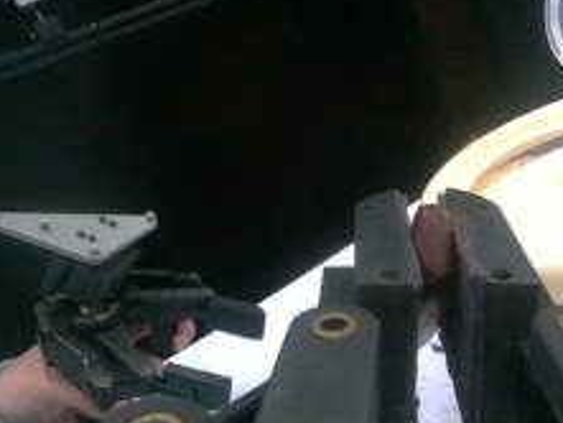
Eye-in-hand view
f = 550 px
Operator: Looking at this photo, what's the depth of the spot at (228, 347) (m)? Answer in a sentence.
Robot: Judging by eye, the spot at (228, 347) is 0.55 metres from the camera.
Operator: depth from camera for the spot at (266, 154)
(Unit: m) Answer in a sentence.
Robot: The distance between the lens and the spot at (266, 154) is 1.30 metres.
Operator: what depth is the spot at (518, 70) at
(Unit: m) Answer in a sentence.
Robot: The z-distance from the camera to the spot at (518, 70) is 1.34 metres.
Operator: please estimate depth for the spot at (291, 256)
(Unit: m) Answer in a sentence.
Robot: In this image, the depth of the spot at (291, 256) is roughly 1.37 metres.
Operator: I'm trying to tell which is farther from the camera, the spot at (123, 294) or the spot at (182, 184). Answer in a sentence.
Robot: Seen from the camera, of the spot at (123, 294) and the spot at (182, 184) the further one is the spot at (182, 184).
Operator: Let me know whether the spot at (373, 212) is farther from the camera than 0.06 metres. True or false?
Robot: True
